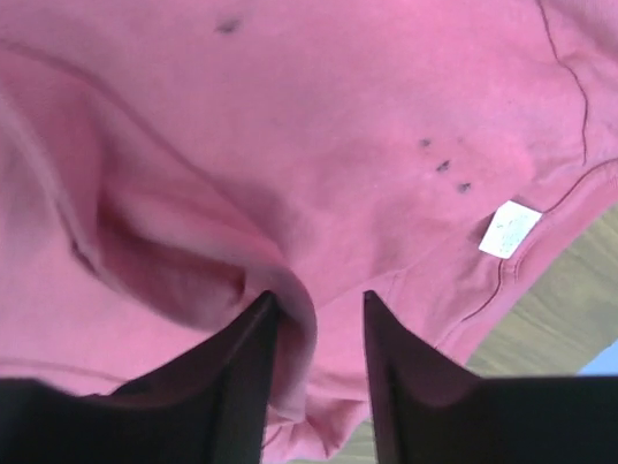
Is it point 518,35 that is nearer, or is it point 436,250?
point 518,35

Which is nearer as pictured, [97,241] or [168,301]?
[97,241]

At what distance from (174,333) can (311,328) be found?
0.058 m

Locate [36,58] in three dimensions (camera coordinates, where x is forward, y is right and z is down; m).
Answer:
(0.119, -0.069, -0.044)

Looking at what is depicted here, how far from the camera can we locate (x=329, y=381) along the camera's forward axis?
0.231m

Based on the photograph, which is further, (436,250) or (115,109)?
(436,250)

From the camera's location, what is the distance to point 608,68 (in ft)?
0.516

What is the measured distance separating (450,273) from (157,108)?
5.78 inches

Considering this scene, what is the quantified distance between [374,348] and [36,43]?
114 millimetres

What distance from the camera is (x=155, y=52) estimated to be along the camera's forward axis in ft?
0.415

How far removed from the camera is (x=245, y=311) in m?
0.126

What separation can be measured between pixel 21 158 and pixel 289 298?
0.087 meters

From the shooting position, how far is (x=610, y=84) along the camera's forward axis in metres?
0.161

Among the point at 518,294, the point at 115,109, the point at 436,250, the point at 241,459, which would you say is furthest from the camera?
the point at 518,294

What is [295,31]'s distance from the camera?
0.432 ft

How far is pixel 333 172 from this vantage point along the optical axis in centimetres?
16.2

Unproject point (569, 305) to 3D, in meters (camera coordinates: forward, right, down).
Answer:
(0.267, 0.160, 0.045)

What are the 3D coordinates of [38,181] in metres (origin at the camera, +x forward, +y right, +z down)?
(0.130, -0.075, -0.014)

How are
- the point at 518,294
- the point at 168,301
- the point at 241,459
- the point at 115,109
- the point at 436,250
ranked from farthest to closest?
the point at 518,294
the point at 436,250
the point at 168,301
the point at 115,109
the point at 241,459

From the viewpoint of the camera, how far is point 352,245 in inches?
7.24

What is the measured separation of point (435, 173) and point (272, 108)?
0.070 meters

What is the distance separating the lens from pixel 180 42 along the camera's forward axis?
0.415 ft

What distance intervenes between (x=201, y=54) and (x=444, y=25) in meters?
0.075
